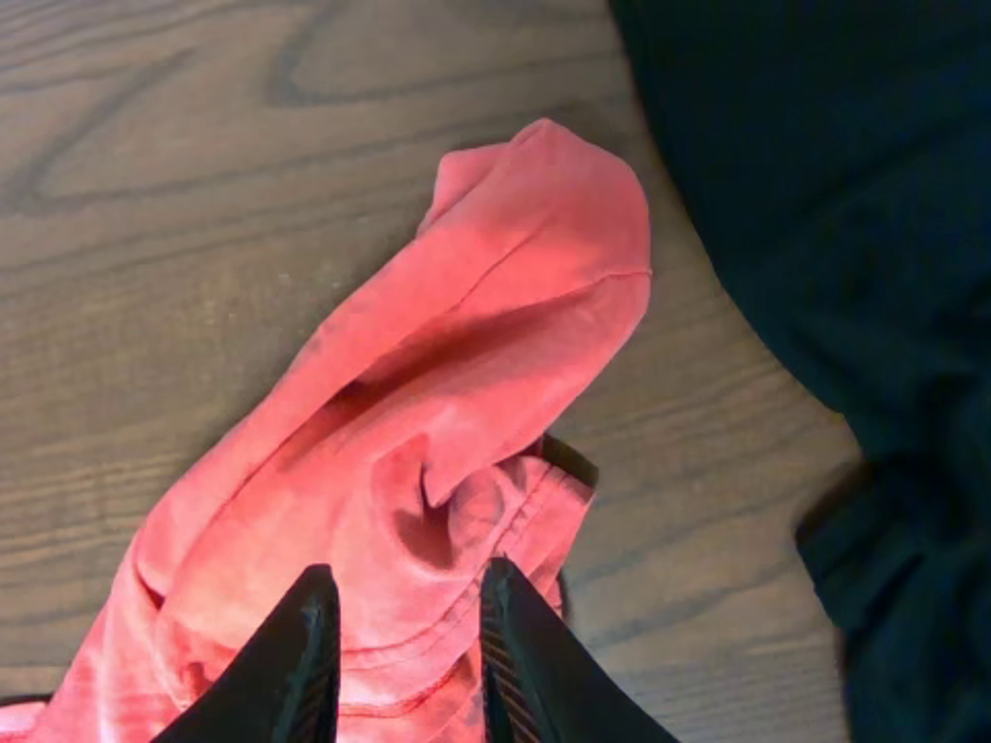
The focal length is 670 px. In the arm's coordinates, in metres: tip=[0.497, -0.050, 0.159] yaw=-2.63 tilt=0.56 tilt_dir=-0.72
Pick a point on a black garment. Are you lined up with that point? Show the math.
Black garment: at (861, 116)
Going straight down, the gripper lands at: (490, 509)
Offset right in the picture ≈ 0.131 m
Offset up in the picture ≈ 0.137 m
Picture right, in the arm's axes = (cos(yaw), sin(yaw)) = (cos(-2.63), sin(-2.63)) = (-0.872, -0.490)
Picture up, in the arm's axes = (-sin(yaw), cos(yaw)) = (0.490, -0.872)
Move = offset right × picture right + offset up × picture up = 0.131 × (-0.872, -0.490) + 0.137 × (0.490, -0.872) = (-0.047, -0.184) m
New position = tip + move = (0.497, -0.050) + (-0.047, -0.184) = (0.450, -0.234) m
Length of the move = √((-0.047)² + (-0.184)²) = 0.190 m
Lined up (within 0.02 m)? 0.190 ≥ 0.02, so no
